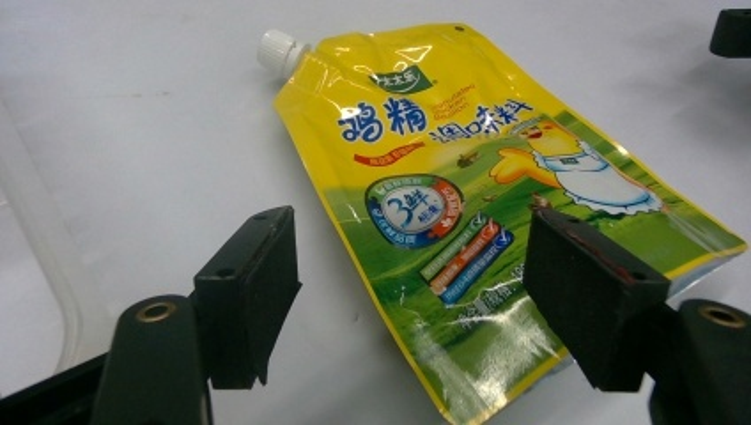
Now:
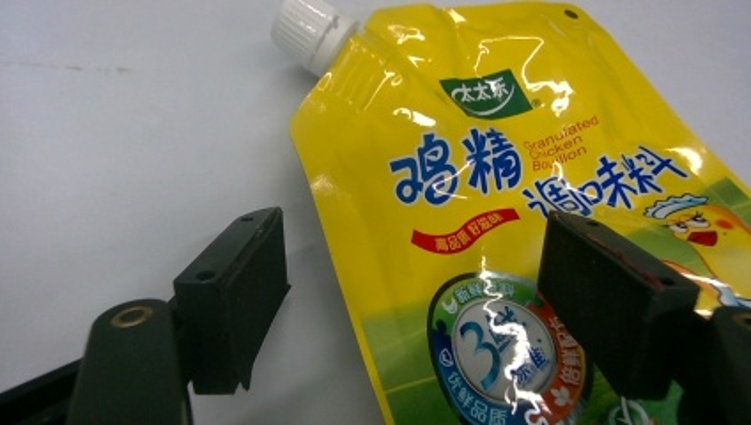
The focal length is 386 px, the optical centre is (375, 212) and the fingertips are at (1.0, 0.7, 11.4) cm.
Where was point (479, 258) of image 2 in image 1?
[399, 168]
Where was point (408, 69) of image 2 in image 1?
[344, 69]
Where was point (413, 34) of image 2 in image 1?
[347, 50]
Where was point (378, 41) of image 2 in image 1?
[323, 55]
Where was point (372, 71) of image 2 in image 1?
[321, 71]
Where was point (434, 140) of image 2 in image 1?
[365, 106]
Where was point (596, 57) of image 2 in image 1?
[475, 51]
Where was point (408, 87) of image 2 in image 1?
[345, 79]
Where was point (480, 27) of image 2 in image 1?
[395, 42]
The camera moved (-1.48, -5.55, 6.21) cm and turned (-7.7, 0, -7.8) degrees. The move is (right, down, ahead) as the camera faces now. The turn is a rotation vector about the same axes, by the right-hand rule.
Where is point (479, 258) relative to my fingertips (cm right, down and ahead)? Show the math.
Match in image 1: (399, 168)
Lens distortion: small
Without the rotation = (399, 168) rotated by (7.7, 0, 7.8) degrees = (409, 118)
Shift in y = 118 − 258 = -140 px
Pixels from centre = 118 − 212 = -94 px
Depth = (focal length × move down − pixels from centre × move ahead) ÷ shift = (386 × (-5.55) − (-94) × 6.21) ÷ (-140) = (-2142.3 − (-583.74)) ÷ (-140) = -1558.56 ÷ (-140) = 11.1 cm
Right of the camera = (x − centre x) × depth ÷ focal length = (479 − 375) × 11.1 ÷ 386 = 3.0 cm
Down from the camera = (y − centre y) × depth ÷ focal length = (258 − 212) × 11.1 ÷ 386 = 1.3 cm
Offset = (right, down, depth) − fingertips = (3.0, 1.3, 11.1) − (1.0, 0.7, 11.4) = (2.0, 0.6, -0.3) cm
Between the fingers? maybe
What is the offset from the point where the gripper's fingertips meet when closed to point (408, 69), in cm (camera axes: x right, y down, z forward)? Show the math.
Match in image 1: (344, 69)
Lens distortion: small
Without the rotation = (344, 69) rotated by (7.7, 0, 7.8) degrees = (367, 4)
Shift in y = 4 − 69 = -65 px
Pixels from centre = 4 − 212 = -208 px
Depth = (focal length × move down − pixels from centre × move ahead) ÷ shift = (386 × (-5.55) − (-208) × 6.21) ÷ (-65) = (-2142.3 − (-1291.68)) ÷ (-65) = -850.62 ÷ (-65) = 13.1 cm
Right of the camera = (x − centre x) × depth ÷ focal length = (408 − 375) × 13.1 ÷ 386 = 1.1 cm
Down from the camera = (y − centre y) × depth ÷ focal length = (69 − 212) × 13.1 ÷ 386 = -4.9 cm
Offset = (right, down, depth) − fingertips = (1.1, -4.9, 13.1) − (1.0, 0.7, 11.4) = (0.1, -5.6, 1.7) cm
Between the fingers? no
